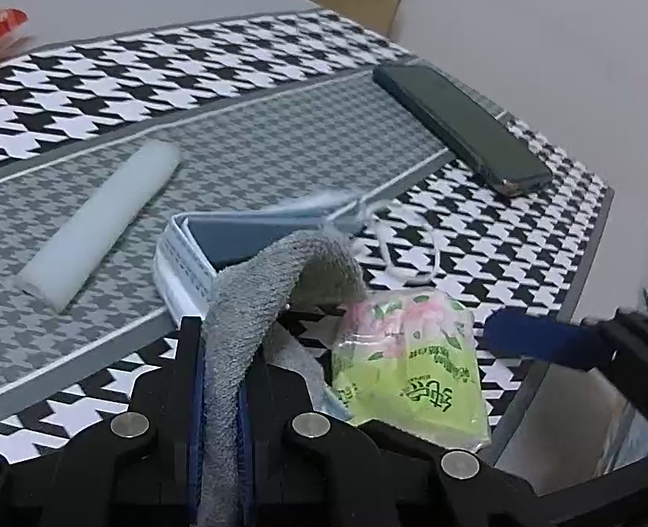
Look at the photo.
Q1. How far from the camera would you say the green tissue pack seen at column 410, row 366 is? (Unit: inches)
A1. ~6.2 inches.

Q2. Compute the depth of the black phone seen at column 461, row 126 in camera coordinates. (Unit: inches)
A2. ~13.6 inches.

Q3. Of the grey sock seen at column 253, row 311 and the spot at pixel column 31, row 205, which sits deeper in the scene?
A3. The spot at pixel column 31, row 205.

Q4. Which is the closer of the two, the blue face masks seen at column 253, row 228 or the spot at pixel column 233, row 335?
A4. The spot at pixel column 233, row 335.

Q5. Which is further off, the white foam roll seen at column 100, row 225 or the spot at pixel column 444, row 286?
A5. The spot at pixel column 444, row 286.

Q6. Is distance camera to the spot at pixel column 139, row 514 smaller than 1 inch? Return a boolean.
A6. False

Q7. Looking at this photo, is the spot at pixel column 565, row 185 farther from the camera than the spot at pixel column 497, row 246? Return a boolean.
A7. True

